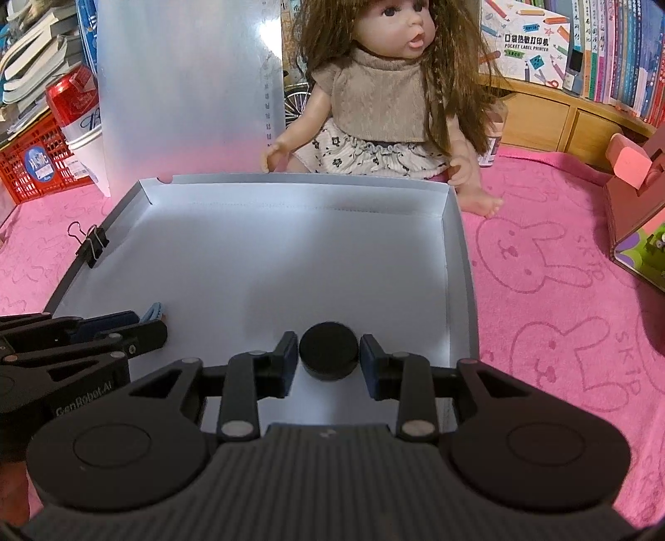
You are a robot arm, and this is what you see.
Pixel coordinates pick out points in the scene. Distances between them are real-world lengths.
### How far from the spot at pixel (449, 93) is the spot at pixel (461, 366)?
approx. 0.226m

### Okay, the spot at pixel (397, 50) versus the spot at pixel (170, 182): which one's closer to the camera?
the spot at pixel (397, 50)

### Compute the norm of the vector from the spot at pixel (232, 192) to the spot at pixel (245, 443).
approx. 0.239m

### Would the spot at pixel (232, 192) be more than 0.41m from the camera in this shot?
no

